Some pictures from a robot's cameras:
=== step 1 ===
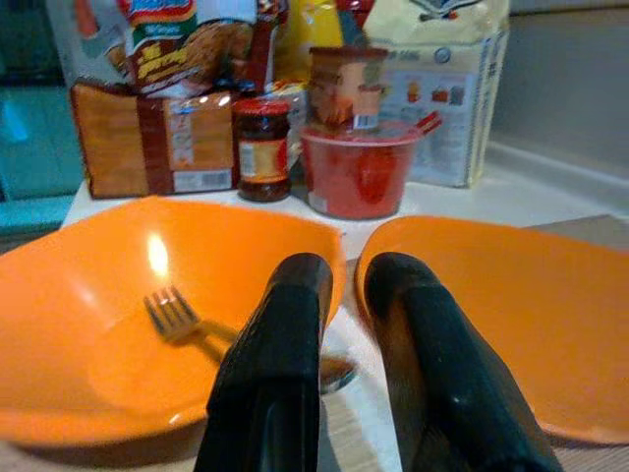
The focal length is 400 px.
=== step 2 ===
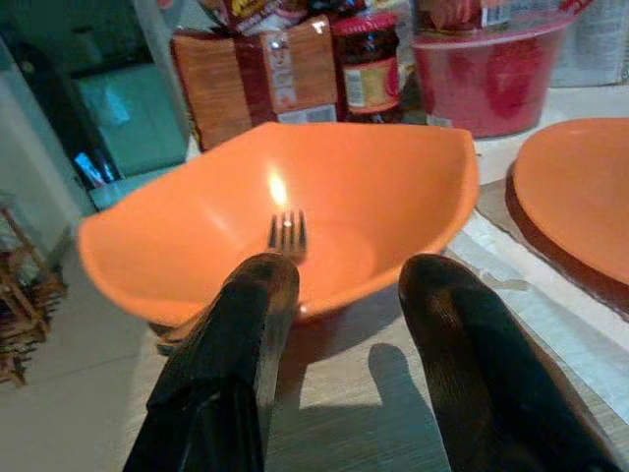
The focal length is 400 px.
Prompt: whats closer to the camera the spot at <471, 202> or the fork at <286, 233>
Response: The spot at <471, 202>.

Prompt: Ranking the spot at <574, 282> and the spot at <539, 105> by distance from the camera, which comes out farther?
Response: The spot at <539, 105>.

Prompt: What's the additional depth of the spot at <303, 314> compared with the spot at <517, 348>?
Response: 5.8 cm.

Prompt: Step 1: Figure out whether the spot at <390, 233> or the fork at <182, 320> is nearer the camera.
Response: The fork at <182, 320>.

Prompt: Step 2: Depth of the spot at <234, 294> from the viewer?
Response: 7.7 cm.

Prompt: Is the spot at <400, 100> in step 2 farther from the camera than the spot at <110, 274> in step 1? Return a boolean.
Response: True

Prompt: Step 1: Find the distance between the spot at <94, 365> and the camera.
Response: 21.2 cm.

